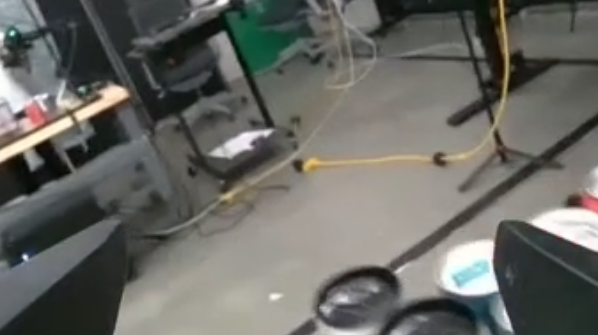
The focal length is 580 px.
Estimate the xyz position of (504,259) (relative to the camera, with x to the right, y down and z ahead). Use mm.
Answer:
(37, 16, 107)

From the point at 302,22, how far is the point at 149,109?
153.1 centimetres

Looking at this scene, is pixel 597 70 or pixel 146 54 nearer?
pixel 597 70

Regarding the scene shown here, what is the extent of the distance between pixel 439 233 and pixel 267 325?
73.1 centimetres

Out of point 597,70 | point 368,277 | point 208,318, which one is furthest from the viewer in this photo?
point 597,70

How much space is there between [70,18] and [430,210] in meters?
2.43

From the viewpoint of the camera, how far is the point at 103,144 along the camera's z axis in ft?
11.04

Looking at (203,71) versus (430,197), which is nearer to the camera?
(430,197)

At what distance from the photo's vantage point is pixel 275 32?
4.53m

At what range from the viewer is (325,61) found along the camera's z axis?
4792mm

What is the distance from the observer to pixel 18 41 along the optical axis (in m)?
3.10

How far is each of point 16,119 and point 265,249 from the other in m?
1.54

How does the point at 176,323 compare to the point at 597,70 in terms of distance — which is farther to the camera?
the point at 597,70

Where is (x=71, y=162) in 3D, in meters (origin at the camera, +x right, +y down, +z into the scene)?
(-1.348, -0.032, 3.303)

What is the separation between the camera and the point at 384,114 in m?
3.48

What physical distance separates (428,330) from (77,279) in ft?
0.80

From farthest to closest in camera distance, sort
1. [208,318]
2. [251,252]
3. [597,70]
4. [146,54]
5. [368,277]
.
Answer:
[146,54] → [597,70] → [251,252] → [208,318] → [368,277]

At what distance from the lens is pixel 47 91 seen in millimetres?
3091

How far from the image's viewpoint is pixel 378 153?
303.8 centimetres

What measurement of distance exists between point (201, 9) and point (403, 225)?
1.70 metres

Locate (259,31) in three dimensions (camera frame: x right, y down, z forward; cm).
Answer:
(-31.7, -107.9, 448.5)

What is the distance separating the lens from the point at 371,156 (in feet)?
9.91

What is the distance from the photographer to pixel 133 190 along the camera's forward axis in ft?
11.24
